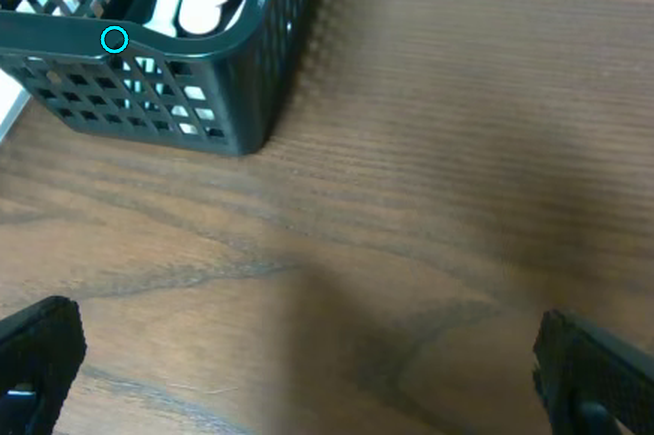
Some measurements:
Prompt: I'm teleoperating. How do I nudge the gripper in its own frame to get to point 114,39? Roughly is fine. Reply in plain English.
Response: Should be 0.06 m to the left, 0.04 m up and 0.07 m forward.

